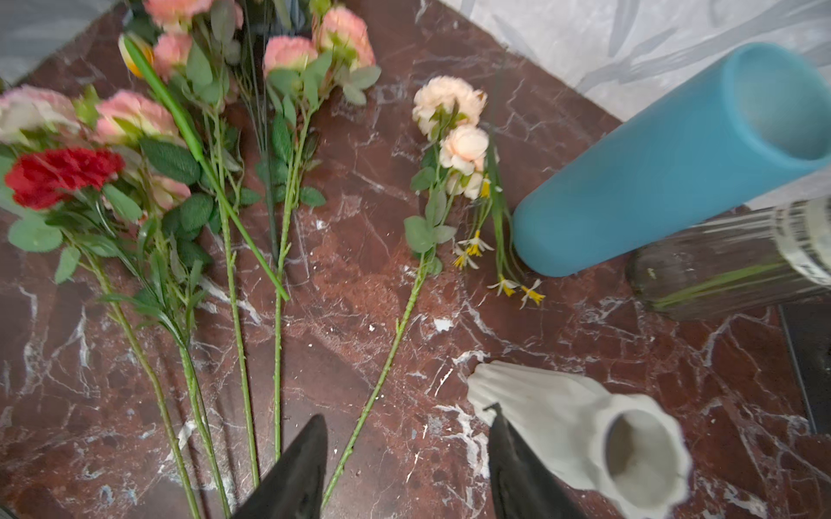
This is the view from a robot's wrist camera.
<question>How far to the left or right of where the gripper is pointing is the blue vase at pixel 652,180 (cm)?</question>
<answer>Right 16 centimeters</answer>
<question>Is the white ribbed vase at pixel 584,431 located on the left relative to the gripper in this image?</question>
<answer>No</answer>
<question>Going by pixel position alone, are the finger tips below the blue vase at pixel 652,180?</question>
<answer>Yes</answer>
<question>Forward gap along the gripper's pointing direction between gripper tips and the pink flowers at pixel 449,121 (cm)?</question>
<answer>About 29 centimeters</answer>
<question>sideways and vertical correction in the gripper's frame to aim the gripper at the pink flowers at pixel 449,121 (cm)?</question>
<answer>Right 4 centimeters, then up 7 centimeters</answer>
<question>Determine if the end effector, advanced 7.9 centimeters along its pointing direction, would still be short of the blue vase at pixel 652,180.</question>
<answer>Yes</answer>
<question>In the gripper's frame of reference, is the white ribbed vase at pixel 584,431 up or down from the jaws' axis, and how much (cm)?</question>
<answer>Down 5 centimeters</answer>
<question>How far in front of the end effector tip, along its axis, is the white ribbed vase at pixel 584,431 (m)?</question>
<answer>About 0.03 meters</answer>
